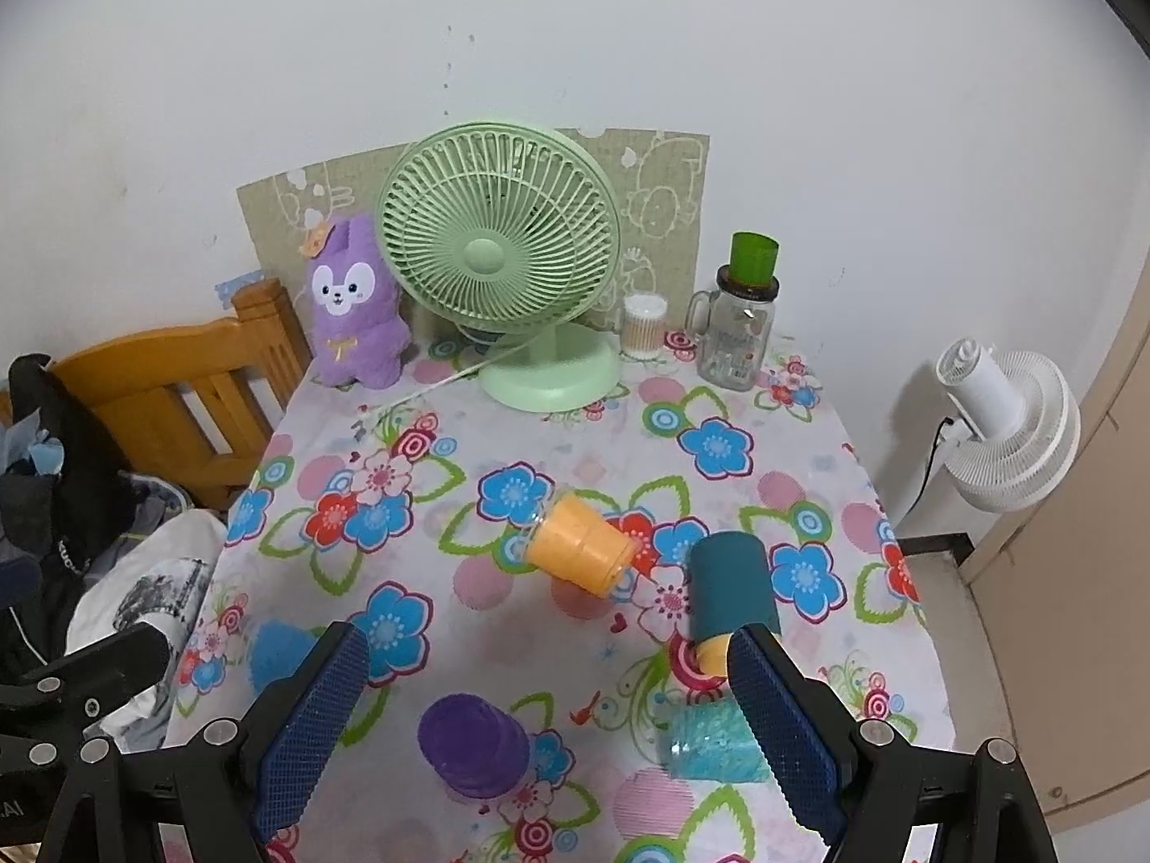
Does the orange cup located at <575, 544> have a width larger than 30 mm? Answer yes or no. Answer: yes
The purple cup located at <476, 747> is the goal: which vertical direction on screen gets the purple plush toy there? Answer: down
With the orange cup located at <575, 544> as the goal, is the required motion of the purple plush toy to the left or to the right in the image? Answer: right
Which way across the photo must the purple cup located at <476, 747> be dragged so that it reaches the green lid? Answer right or left. Answer: right
On the screen, to get to the green lid, which vertical direction does the orange cup located at <575, 544> need to take? Answer: up
Relative to the orange cup located at <575, 544>, is the purple plush toy farther from or closer to the camera? Answer: farther
